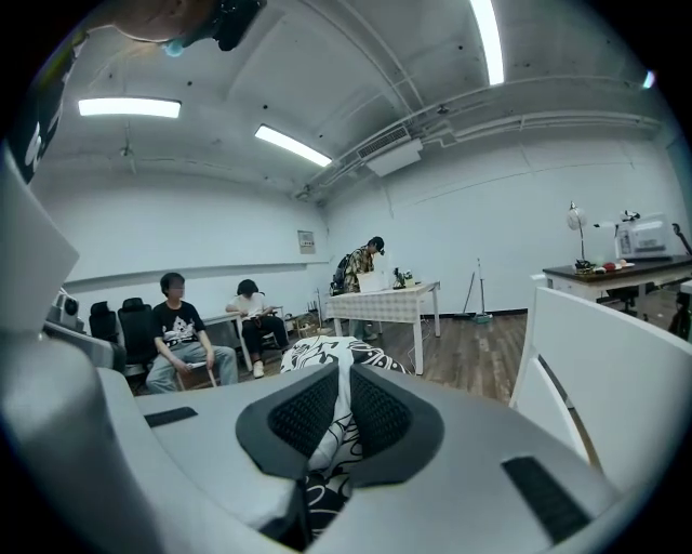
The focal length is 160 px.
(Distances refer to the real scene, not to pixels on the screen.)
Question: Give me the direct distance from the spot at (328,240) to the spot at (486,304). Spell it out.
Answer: Three hundred sixty-seven centimetres

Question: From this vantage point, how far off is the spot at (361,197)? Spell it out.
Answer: Three hundred thirty-nine centimetres

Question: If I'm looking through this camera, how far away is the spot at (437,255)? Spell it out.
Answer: Two hundred fifty-nine centimetres

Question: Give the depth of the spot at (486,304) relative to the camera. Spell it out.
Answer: Two hundred fifteen centimetres

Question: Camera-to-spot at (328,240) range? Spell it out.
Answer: Four hundred twelve centimetres

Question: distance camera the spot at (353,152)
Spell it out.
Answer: Two hundred sixty-one centimetres

